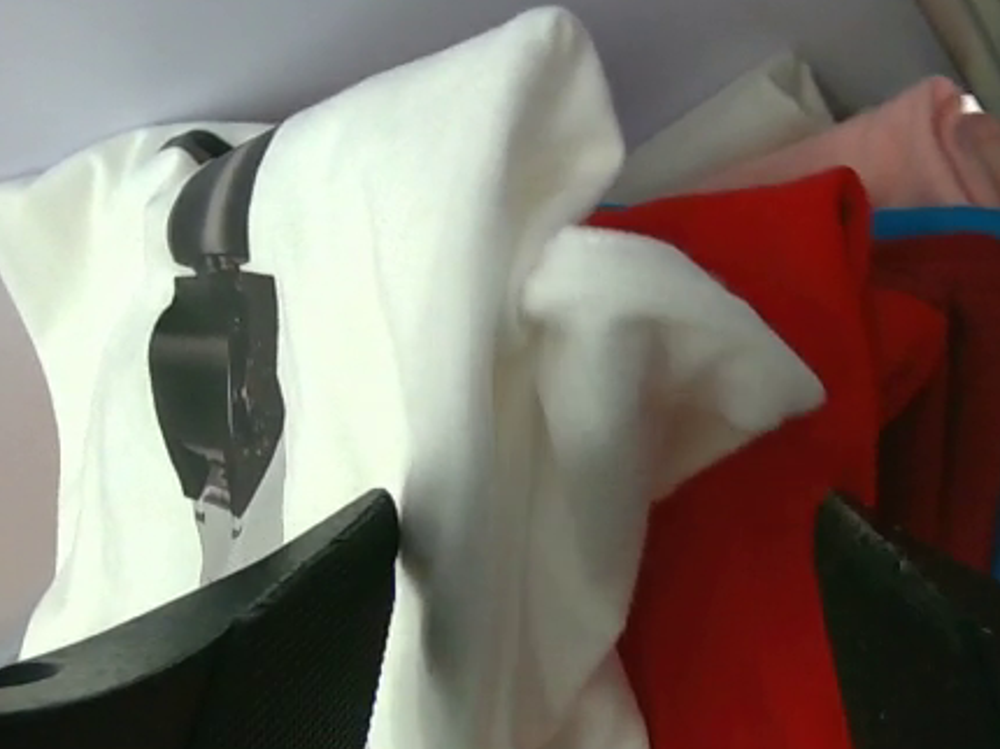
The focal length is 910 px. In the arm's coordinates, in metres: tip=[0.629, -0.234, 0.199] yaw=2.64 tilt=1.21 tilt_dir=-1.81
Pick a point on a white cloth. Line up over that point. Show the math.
White cloth: at (503, 364)
Where the gripper would land: (601, 530)
Offset right in the picture: about -0.001 m
Offset up in the picture: about 0.022 m
Picture right, in the arm's axes = (cos(yaw), sin(yaw)) = (cos(2.64), sin(2.64)) = (-0.877, 0.481)
Picture up, in the arm's axes = (-sin(yaw), cos(yaw)) = (-0.481, -0.877)
Move = offset right * picture right + offset up * picture up = -0.001 * (-0.877, 0.481) + 0.022 * (-0.481, -0.877) = (-0.010, -0.020) m
Goal = tip + move = (0.629, -0.234) + (-0.010, -0.020) = (0.619, -0.254) m
Distance to move = sqrt((-0.010)^2 + (-0.020)^2) = 0.022 m
Already lined up (within 0.02 m)? 0.022 >= 0.02, so no
